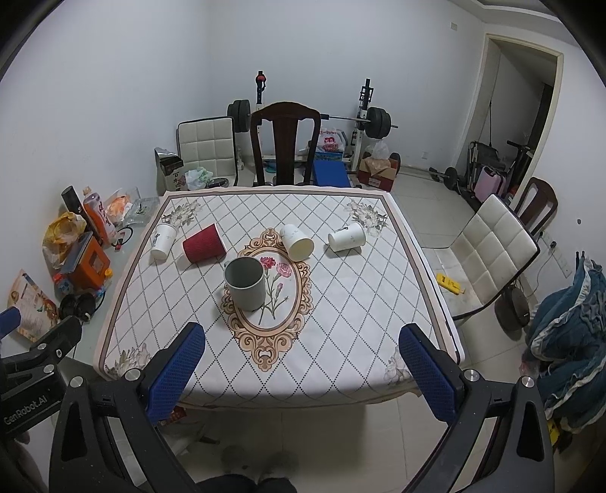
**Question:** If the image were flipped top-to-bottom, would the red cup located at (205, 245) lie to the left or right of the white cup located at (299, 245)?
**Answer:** left

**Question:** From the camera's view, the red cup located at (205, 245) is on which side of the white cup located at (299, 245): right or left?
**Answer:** left

